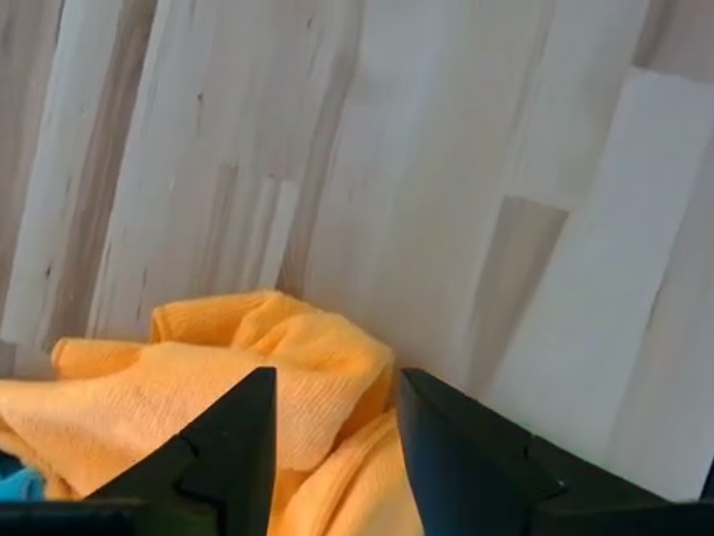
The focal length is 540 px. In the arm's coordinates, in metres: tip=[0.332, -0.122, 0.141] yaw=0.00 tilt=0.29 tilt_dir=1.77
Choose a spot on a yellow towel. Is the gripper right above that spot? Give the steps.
Yellow towel: at (83, 423)
Spot straight below the gripper: (339, 332)
Error right in the picture ≈ -0.110 m
Error up in the picture ≈ -0.041 m
Picture right, in the arm's axes = (cos(yaw), sin(yaw)) = (cos(0.00), sin(0.00)) = (1.000, 0.000)
Picture up, in the arm's axes = (-sin(yaw), cos(yaw)) = (0.000, 1.000)
Move = error right × picture right + error up × picture up = -0.110 × (1.000, 0.000) + (-0.041) × (0.000, 1.000) = (-0.110, -0.041) m
Target = tip + move = (0.332, -0.122) + (-0.110, -0.041) = (0.222, -0.163) m
Length of the move = √((-0.110)² + (-0.041)²) = 0.117 m
Lined up (within 0.02 m)? 0.117 ≥ 0.02, so no
